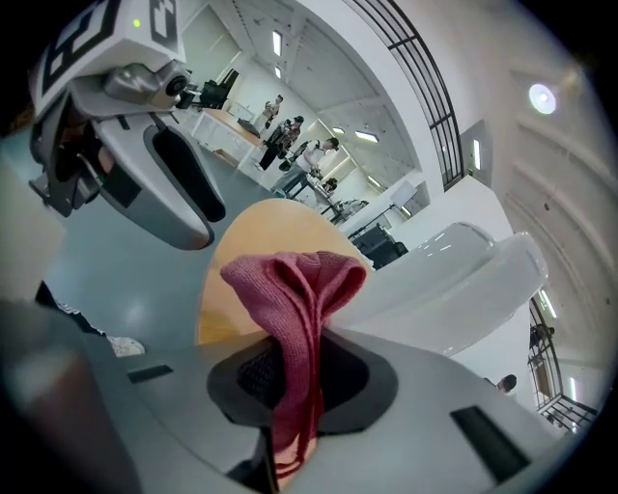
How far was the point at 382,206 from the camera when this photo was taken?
8.738 feet

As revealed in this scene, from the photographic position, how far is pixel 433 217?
8.586 feet

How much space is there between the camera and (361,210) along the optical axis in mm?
2929

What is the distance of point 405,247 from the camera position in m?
2.130

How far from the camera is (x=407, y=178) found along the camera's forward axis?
2414 millimetres

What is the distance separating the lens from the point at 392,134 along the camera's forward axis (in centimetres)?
244.7

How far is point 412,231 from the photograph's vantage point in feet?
9.510

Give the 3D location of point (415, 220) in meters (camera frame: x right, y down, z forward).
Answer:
(2.573, -0.802, 2.913)

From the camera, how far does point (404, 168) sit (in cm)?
316.0

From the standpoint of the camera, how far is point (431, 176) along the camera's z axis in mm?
2232
